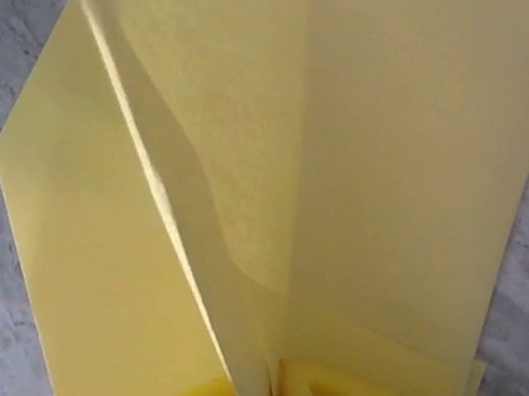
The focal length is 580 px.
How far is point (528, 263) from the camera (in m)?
0.092
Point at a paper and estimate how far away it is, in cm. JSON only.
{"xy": [322, 22], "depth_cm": 10.9}
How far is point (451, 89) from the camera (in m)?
0.100
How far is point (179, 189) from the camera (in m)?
0.108
